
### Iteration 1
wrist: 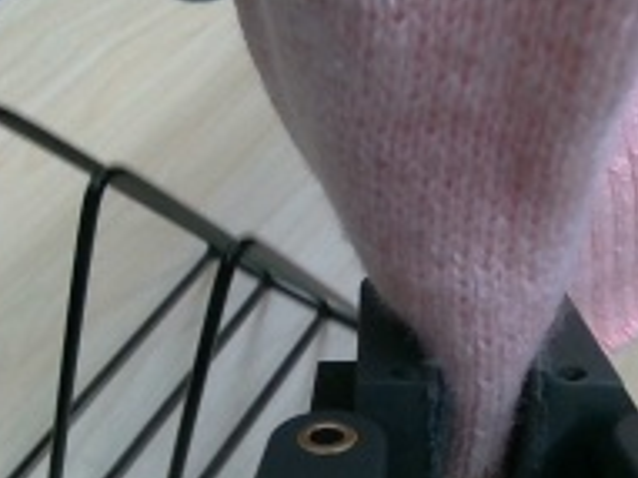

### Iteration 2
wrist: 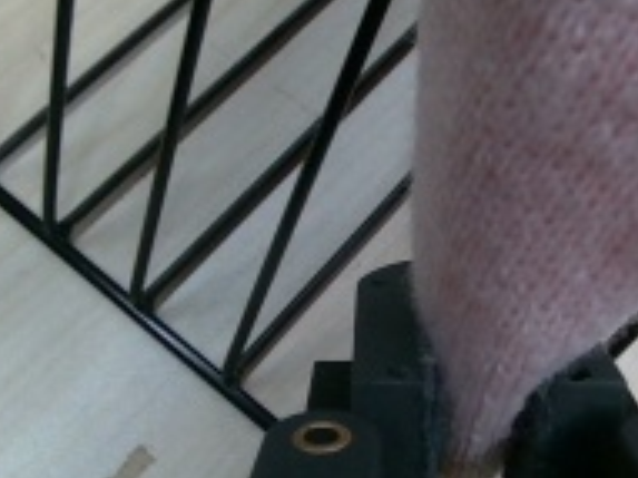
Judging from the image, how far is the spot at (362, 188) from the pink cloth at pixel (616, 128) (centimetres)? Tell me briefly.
About 16.0 cm.
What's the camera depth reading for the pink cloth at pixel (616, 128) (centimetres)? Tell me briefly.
5.9 cm, roughly.
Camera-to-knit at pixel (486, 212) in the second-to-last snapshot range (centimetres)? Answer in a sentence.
The camera is 7.4 cm from the knit at pixel (486, 212) in the second-to-last snapshot.
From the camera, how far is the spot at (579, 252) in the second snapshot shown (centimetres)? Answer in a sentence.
The depth is 6.7 cm.
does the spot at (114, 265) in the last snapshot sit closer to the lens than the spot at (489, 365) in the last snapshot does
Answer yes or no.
no
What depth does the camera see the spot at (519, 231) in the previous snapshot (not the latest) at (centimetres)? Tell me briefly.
Maybe 7.4 cm.
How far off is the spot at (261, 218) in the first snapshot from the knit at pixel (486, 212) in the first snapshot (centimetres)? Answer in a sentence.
They're about 30.3 cm apart.
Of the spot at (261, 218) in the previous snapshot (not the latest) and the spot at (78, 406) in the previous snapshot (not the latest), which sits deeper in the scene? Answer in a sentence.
It's the spot at (261, 218) in the previous snapshot (not the latest).
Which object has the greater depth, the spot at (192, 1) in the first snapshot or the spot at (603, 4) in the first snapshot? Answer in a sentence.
The spot at (192, 1) in the first snapshot is the more distant one.
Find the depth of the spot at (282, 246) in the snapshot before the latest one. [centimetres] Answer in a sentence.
Its depth is about 36.2 cm.
